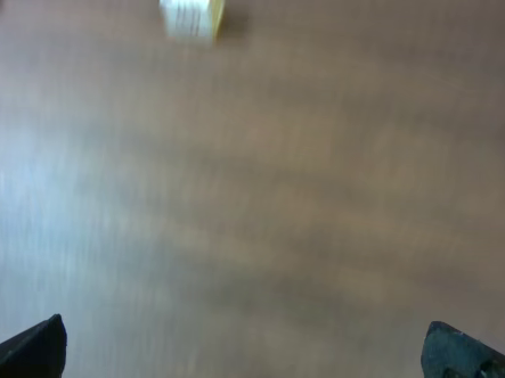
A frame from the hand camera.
the white cube at (192, 16) in-plane TCP correction - Left by 3.4 cm; up by 8.2 cm
the white cube at (192, 16) forward separation from the fingertips along the tool axis - 18.5 cm
